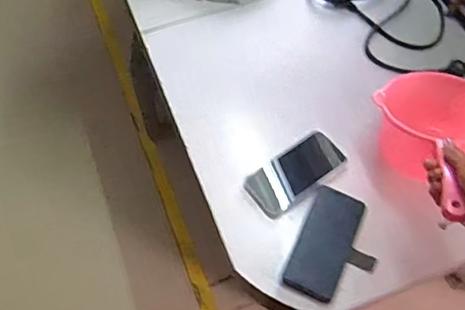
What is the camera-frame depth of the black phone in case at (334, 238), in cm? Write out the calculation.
Opposite edges: (358, 199), (314, 300)
Real size across the view ≈ 16.6 cm
Size in the image = √((358 − 314)² + (300 − 199)²) = 110 px
Focal length ≈ 510 px
Depth = focal length × real size / size in the image = 510 × 16.6 / 110 = 77.0 cm
